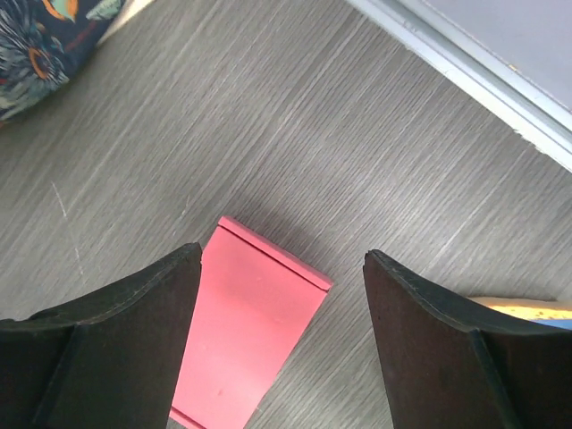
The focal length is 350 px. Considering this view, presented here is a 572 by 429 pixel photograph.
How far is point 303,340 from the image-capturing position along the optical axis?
0.243 meters

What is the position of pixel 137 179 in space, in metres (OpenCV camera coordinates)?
(-0.110, -0.026, 0.255)

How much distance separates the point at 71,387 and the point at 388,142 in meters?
0.220

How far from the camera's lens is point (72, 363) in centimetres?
6.2

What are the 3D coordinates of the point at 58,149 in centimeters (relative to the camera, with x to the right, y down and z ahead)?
(-17.2, -4.9, 26.1)

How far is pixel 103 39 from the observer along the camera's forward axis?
253mm

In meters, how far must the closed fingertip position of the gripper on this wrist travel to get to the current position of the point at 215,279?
0.086

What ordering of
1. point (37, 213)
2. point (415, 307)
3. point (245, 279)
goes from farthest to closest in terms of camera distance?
1. point (37, 213)
2. point (245, 279)
3. point (415, 307)

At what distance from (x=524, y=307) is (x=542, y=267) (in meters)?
0.046

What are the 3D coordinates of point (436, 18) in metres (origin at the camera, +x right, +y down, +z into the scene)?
(0.098, -0.128, 0.226)

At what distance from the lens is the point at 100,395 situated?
0.072 m

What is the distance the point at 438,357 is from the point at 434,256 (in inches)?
6.67

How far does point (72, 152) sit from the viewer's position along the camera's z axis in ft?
0.852

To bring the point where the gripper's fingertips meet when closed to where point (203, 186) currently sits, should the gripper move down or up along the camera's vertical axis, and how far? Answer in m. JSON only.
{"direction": "up", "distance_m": 0.038}

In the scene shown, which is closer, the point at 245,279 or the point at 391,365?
the point at 391,365

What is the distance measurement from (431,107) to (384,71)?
4.0 cm

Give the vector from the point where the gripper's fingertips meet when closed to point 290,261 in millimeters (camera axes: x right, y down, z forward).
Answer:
(4, 11, 69)

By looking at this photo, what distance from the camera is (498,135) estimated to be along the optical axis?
0.231 m

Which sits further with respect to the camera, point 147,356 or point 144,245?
point 144,245

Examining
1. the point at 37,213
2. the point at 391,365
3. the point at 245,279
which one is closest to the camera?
the point at 391,365

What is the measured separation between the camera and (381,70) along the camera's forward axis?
0.238 m

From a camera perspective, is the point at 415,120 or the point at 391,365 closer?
the point at 391,365

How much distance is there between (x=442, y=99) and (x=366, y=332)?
0.166 meters

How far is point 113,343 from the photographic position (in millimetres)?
77

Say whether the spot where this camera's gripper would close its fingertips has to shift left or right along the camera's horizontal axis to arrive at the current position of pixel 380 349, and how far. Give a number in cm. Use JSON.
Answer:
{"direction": "right", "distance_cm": 3.6}

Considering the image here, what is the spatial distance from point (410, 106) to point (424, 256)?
101 mm

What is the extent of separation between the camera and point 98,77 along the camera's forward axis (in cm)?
25.7
